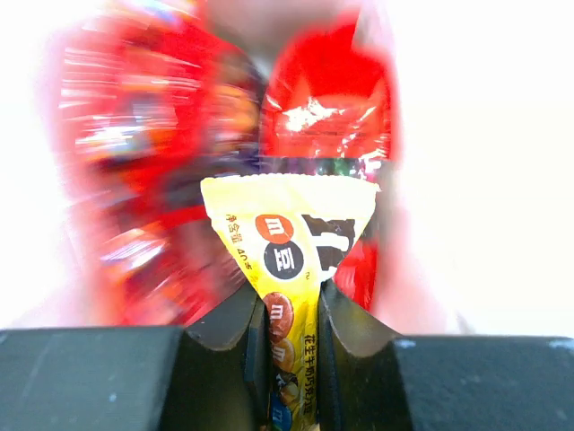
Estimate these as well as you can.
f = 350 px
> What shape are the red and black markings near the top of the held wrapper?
Round, like circles
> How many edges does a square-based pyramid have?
Eight edges
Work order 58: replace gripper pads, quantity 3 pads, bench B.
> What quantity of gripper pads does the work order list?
It lists 3 pads.
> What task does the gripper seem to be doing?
It seems to be picking up or moving a packet.
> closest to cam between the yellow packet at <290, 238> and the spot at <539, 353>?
spot at <539, 353>
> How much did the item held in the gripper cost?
The photo doesn't show what it cost, so I can't tell.
